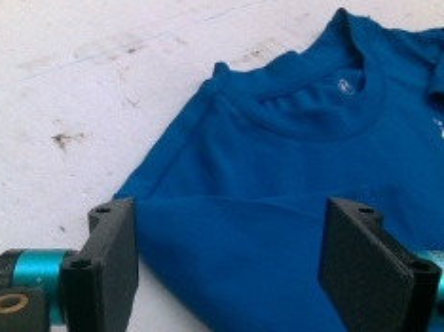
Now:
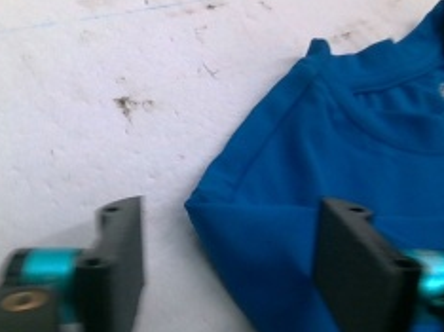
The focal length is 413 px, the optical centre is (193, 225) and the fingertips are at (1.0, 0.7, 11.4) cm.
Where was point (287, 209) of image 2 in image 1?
[197, 199]
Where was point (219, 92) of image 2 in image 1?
[140, 118]
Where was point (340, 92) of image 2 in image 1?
[242, 101]
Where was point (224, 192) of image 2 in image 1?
[142, 195]
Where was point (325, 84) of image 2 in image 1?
[226, 97]
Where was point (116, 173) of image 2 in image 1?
[56, 193]
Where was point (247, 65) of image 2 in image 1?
[164, 92]
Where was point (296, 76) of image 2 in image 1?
[202, 95]
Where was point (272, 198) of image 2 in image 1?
[185, 193]
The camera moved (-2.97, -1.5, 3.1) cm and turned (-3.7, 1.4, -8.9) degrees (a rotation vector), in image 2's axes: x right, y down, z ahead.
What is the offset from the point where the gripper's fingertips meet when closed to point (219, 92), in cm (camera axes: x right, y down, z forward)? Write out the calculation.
Same point in image 1: (140, 118)
Lens distortion: small
Without the rotation = (140, 118) rotated by (3.7, -1.4, 8.9) degrees = (148, 81)
Shift in x = 148 - 219 = -71 px
Pixels from centre = 148 - 193 = -45 px
Depth = (focal length × move right - pixels from centre × move ahead) / shift = (413 × (-2.97) - (-45) × 3.1) / (-71) = (-1226.61 - (-139.5)) / (-71) = -1087.11 / (-71) = 15.3 cm
Right of the camera = (x - centre x) × depth / focal length = (219 - 193) × 15.3 / 413 = 1.0 cm
Down from the camera = (y - centre y) × depth / focal length = (92 - 225) × 15.3 / 413 = -4.9 cm
From the fingertips = (right, down, depth) - fingertips = (1.0, -4.9, 15.3) - (1.0, 0.7, 11.4) = (0.0, -5.6, 3.9) cm
Between the fingers? no
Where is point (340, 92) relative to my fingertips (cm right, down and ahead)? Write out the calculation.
Same point in image 1: (242, 101)
Lens distortion: small
Without the rotation = (242, 101) rotated by (3.7, -1.4, 8.9) degrees = (254, 80)
Shift in x = 254 - 340 = -86 px
Pixels from centre = 254 - 193 = 61 px
Depth = (focal length × move right - pixels from centre × move ahead) / shift = (413 × (-2.97) - 61 × 3.1) / (-86) = (-1226.61 - 189.1) / (-86) = -1415.71 / (-86) = 16.5 cm
Right of the camera = (x - centre x) × depth / focal length = (340 - 193) × 16.5 / 413 = 5.9 cm
Down from the camera = (y - centre y) × depth / focal length = (92 - 225) × 16.5 / 413 = -5.3 cm
From the fingertips = (right, down, depth) - fingertips = (5.9, -5.3, 16.5) - (1.0, 0.7, 11.4) = (4.9, -6.0, 5.1) cm
Between the fingers? no
